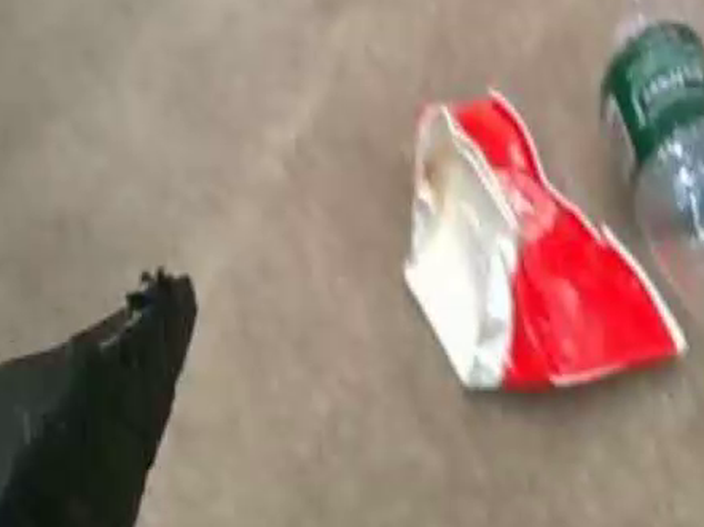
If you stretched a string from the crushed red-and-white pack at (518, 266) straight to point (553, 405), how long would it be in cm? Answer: 5 cm
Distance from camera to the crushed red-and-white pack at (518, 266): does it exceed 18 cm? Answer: yes
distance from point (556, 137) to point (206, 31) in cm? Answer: 26 cm
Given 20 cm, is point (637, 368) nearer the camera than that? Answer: no
